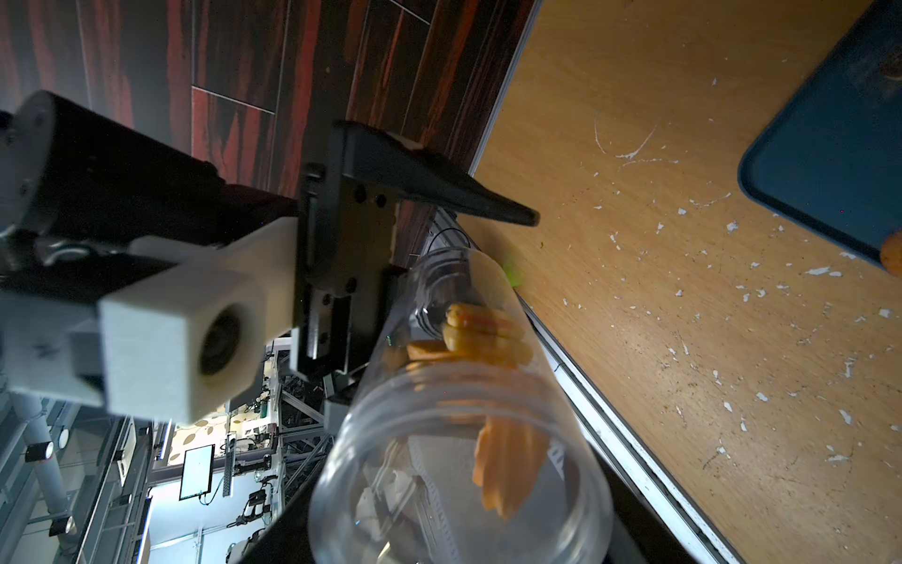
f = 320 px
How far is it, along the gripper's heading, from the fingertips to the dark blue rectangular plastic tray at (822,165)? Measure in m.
The axial distance from the jaws to the dark blue rectangular plastic tray at (822,165) is 0.221 m.
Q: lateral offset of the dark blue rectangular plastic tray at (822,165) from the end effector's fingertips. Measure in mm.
I need to move sideways to line up with the dark blue rectangular plastic tray at (822,165), and the move is 310 mm to the right.
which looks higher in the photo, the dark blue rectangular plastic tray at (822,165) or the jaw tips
In the photo, the dark blue rectangular plastic tray at (822,165) appears higher than the jaw tips.
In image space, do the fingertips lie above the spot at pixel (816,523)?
Yes.
